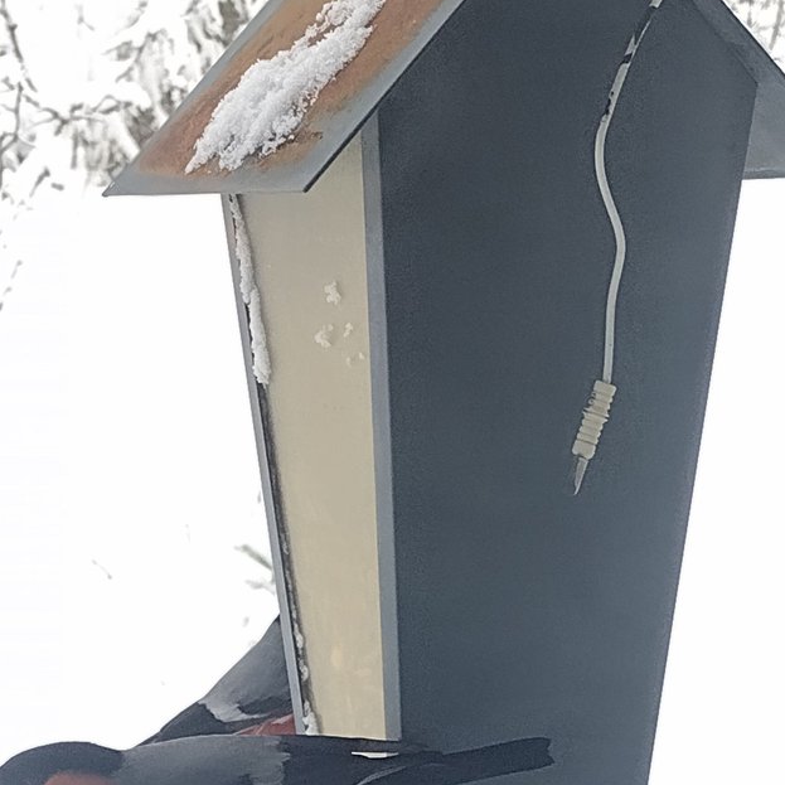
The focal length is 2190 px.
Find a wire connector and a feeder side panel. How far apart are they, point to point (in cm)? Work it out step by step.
Wire connector: at (591, 429), depth ~ 63.4 cm
Feeder side panel: at (323, 449), depth ~ 66.1 cm
Gap across the image ~ 7.7 cm
Depth gap = 66.1 - 63.4 = 2.7 cm
Total distance = sqrt(gap across the image**2 + depth gap**2) = sqrt(7.7**2 + 2.7**2) = 8.2 cm
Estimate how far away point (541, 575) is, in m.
0.65
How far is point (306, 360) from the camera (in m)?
0.66
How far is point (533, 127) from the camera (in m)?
0.61
